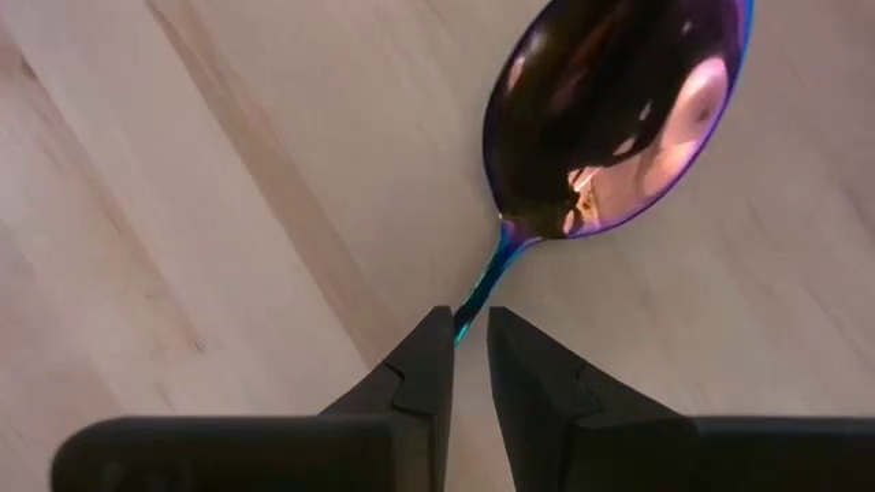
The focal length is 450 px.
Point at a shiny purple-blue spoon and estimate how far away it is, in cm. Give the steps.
Pixel: (615, 125)
Opposite edges: (487, 103), (658, 200)
Size in the image = sqrt((658 - 487)^2 + (200 - 103)^2) = 197 px
Actual size ≈ 4.2 cm
Distance = focal length * actual size / size in the image = 450 * 4.2 / 197 = 9.6 cm
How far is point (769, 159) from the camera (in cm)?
9.3
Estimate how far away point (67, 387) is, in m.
0.152
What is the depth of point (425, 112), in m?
0.106
